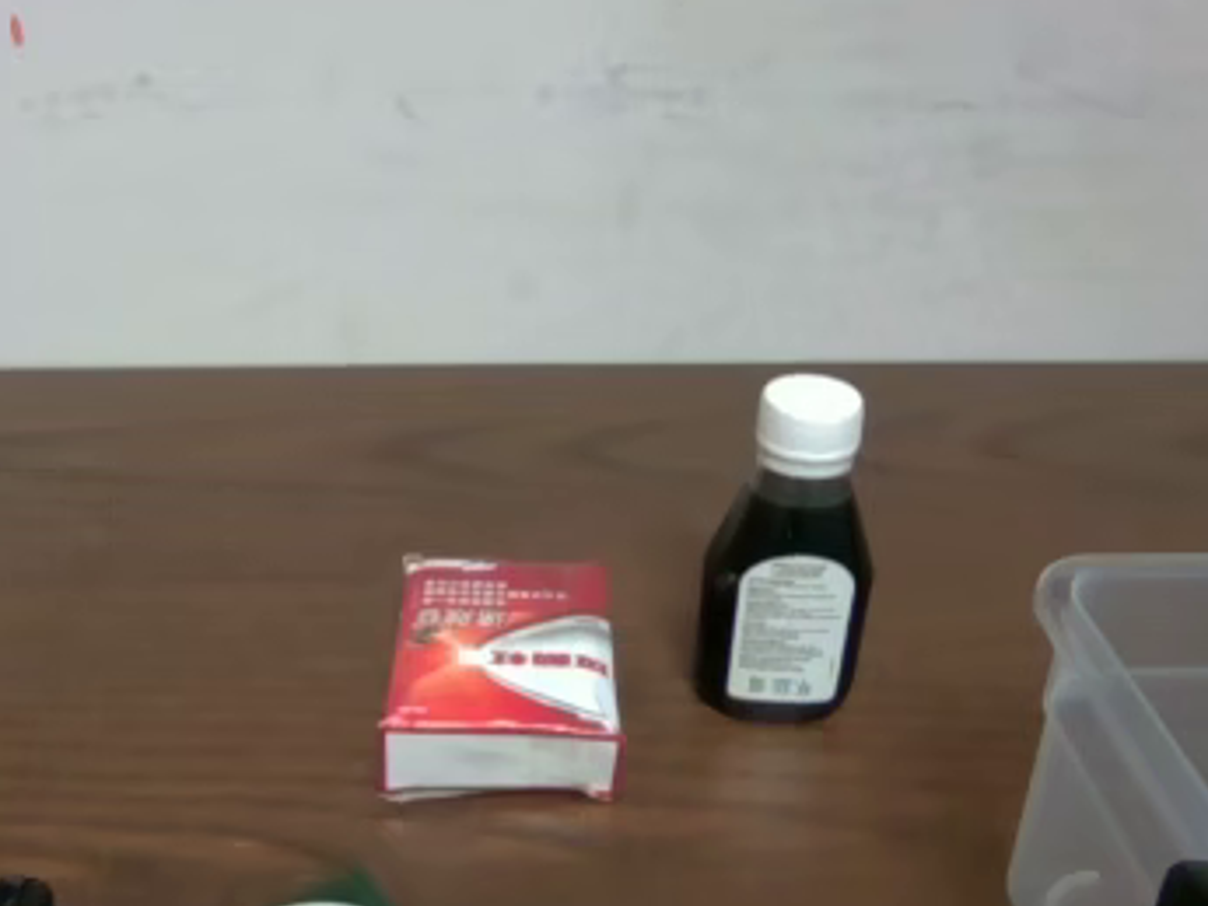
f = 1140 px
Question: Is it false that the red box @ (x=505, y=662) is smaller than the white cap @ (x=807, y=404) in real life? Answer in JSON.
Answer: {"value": "yes"}

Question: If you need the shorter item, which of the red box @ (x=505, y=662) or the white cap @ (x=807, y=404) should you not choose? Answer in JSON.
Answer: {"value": "the red box"}

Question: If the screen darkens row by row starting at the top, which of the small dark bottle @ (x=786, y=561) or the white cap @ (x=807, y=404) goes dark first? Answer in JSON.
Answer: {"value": "the white cap"}

